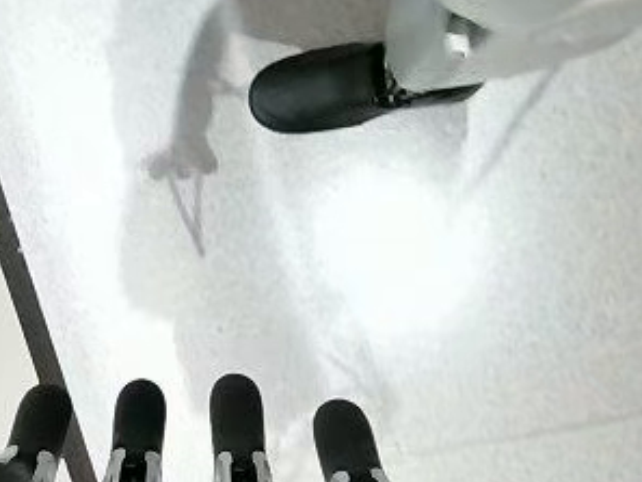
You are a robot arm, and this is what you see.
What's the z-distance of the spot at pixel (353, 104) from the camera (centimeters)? 53.4 centimeters.
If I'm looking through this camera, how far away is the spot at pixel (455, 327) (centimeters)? 59.6 centimeters.
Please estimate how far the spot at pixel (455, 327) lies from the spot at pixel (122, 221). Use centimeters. 29.1 centimeters.
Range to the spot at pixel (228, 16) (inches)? 23.0 inches.
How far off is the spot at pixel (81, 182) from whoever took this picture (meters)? 0.568 meters.
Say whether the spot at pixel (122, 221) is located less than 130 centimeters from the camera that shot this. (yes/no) Yes.
